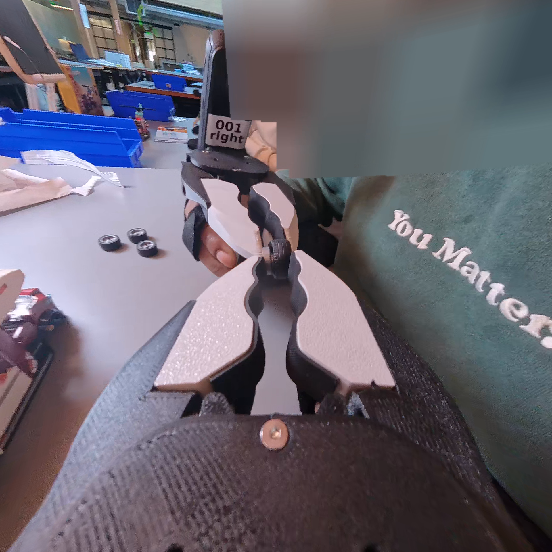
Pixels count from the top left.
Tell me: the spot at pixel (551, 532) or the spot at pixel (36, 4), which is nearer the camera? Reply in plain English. That would be the spot at pixel (551, 532).
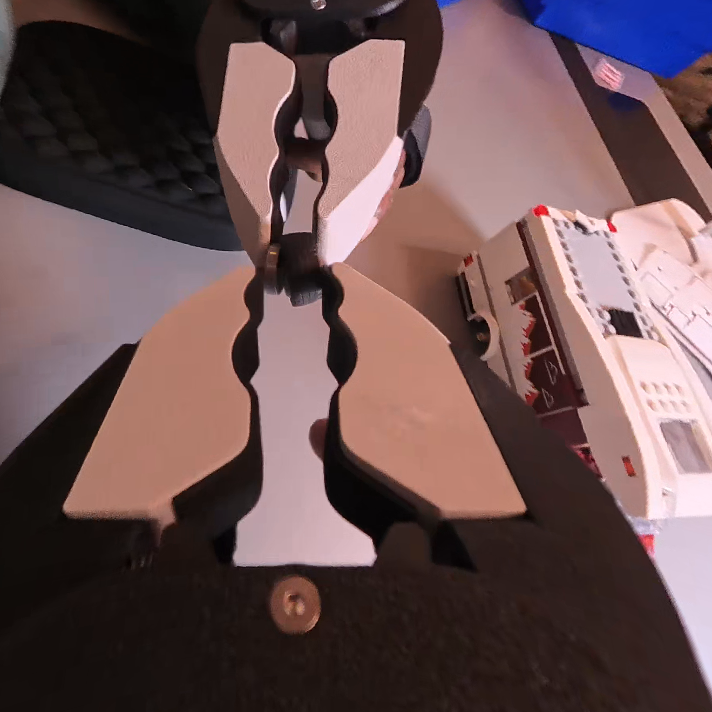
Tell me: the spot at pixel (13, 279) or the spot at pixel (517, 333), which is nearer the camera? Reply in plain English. That would be the spot at pixel (13, 279).
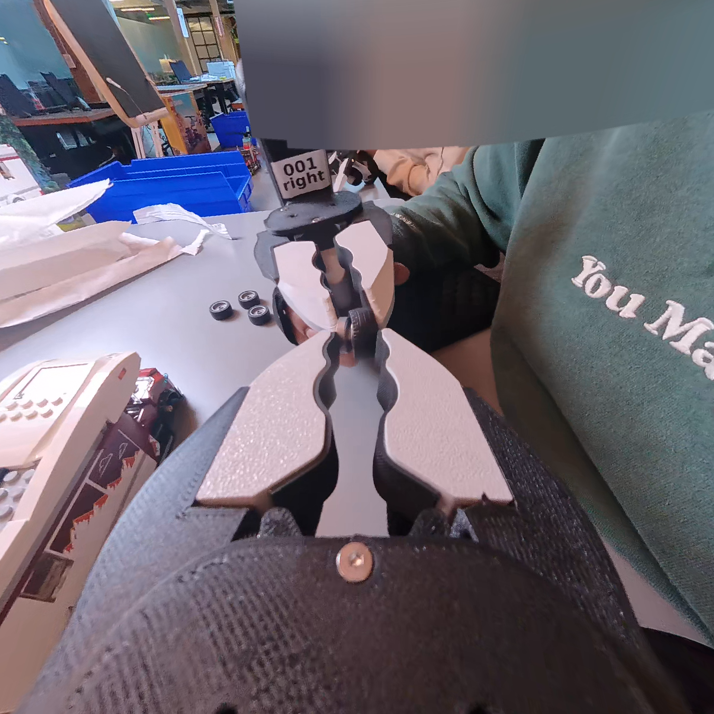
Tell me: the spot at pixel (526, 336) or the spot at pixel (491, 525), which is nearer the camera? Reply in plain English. That would be the spot at pixel (491, 525).
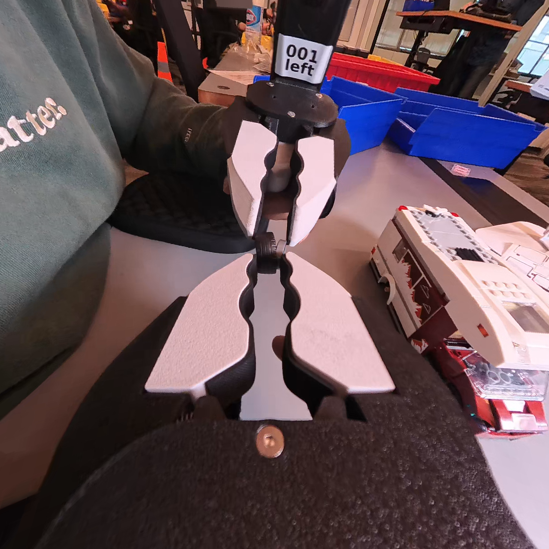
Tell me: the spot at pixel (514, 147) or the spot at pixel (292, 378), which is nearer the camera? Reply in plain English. That would be the spot at pixel (292, 378).
